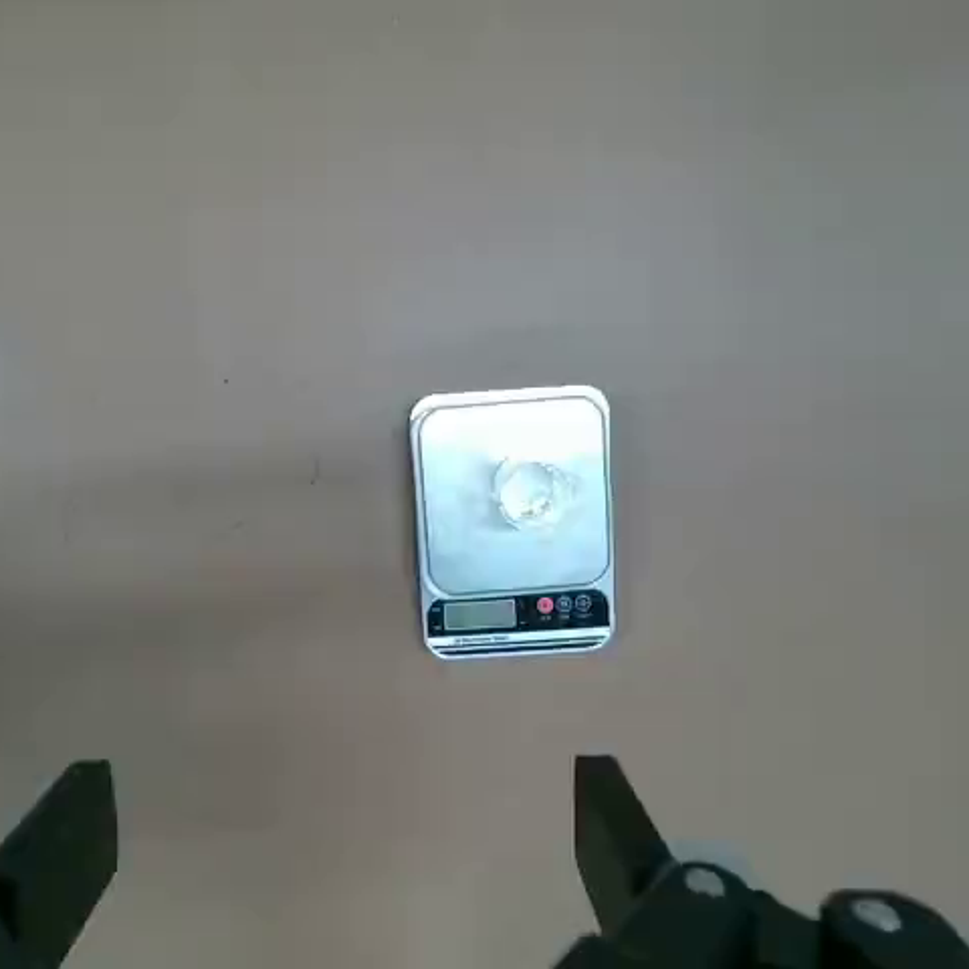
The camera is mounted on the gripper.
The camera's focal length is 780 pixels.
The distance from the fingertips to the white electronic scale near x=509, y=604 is 0.446 metres.
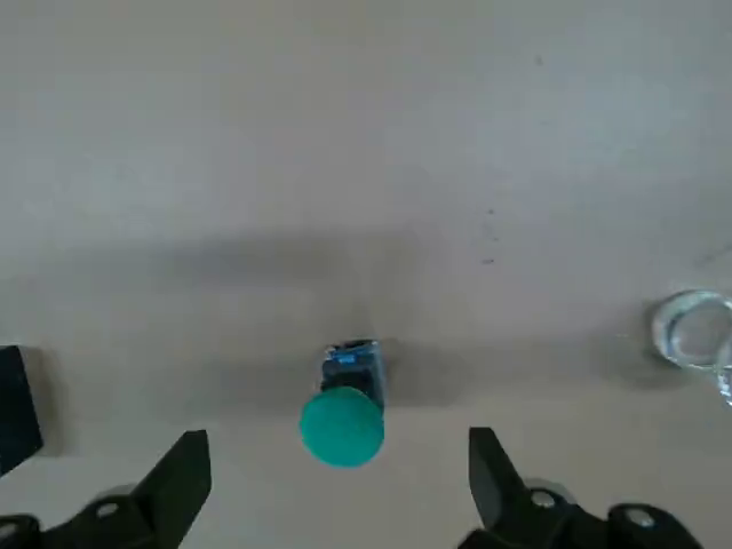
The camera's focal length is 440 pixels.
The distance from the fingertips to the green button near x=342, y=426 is 0.049 metres.
